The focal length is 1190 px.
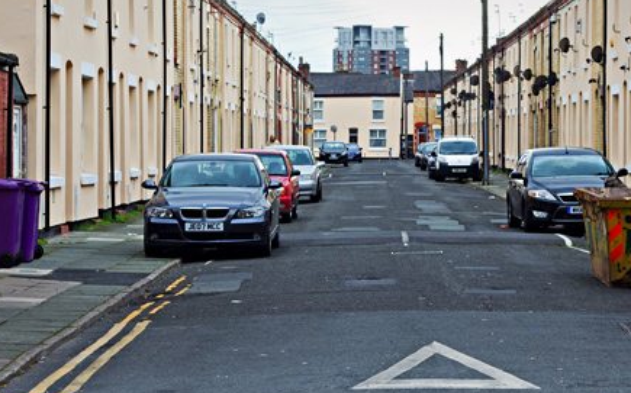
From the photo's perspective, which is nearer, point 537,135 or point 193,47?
point 193,47

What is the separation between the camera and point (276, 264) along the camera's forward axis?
17593 mm

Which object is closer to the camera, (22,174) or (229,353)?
(229,353)

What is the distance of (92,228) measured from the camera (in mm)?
25231

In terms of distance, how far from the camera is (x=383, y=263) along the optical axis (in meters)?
17.2

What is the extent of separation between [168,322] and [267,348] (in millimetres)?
2161

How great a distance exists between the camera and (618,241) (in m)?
14.1

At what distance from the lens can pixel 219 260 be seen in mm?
18845

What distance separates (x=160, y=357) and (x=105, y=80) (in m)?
18.8

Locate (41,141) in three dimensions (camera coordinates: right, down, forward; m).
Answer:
(-5.15, -1.04, 22.77)

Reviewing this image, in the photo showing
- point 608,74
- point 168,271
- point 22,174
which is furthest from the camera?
point 608,74

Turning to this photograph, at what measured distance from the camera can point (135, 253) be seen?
19.5 m

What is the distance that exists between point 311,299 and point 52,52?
38.4 ft

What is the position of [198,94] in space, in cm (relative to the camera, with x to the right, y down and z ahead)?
(-432, -375, 4428)

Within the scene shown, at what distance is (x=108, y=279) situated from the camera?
51.4 ft

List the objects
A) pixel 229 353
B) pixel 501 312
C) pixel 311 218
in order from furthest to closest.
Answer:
pixel 311 218 > pixel 501 312 > pixel 229 353

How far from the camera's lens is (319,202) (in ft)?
119

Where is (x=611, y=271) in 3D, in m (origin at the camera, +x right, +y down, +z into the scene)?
(3.58, 0.91, 14.28)

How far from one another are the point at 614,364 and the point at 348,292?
514cm

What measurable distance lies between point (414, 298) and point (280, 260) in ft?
16.6

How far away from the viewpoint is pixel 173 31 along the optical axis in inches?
1514

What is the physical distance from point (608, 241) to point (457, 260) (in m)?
3.64

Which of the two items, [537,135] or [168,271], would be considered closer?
[168,271]
